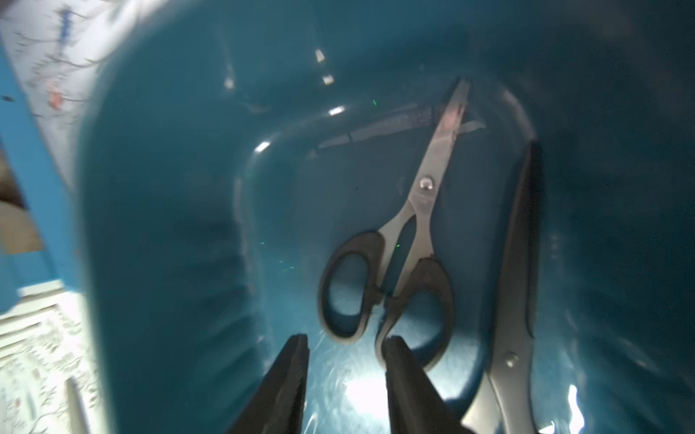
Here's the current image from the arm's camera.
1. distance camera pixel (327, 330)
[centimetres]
About 12.8 cm from the camera.
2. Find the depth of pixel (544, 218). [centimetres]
Pixel (544, 218) sits about 9.7 cm away.
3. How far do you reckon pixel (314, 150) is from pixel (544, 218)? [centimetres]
That's roughly 10.3 cm.
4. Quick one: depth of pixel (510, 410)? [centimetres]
Pixel (510, 410) sits about 10.4 cm away.
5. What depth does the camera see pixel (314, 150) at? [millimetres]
Around 121 mm.
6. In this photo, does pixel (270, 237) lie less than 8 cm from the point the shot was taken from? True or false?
false
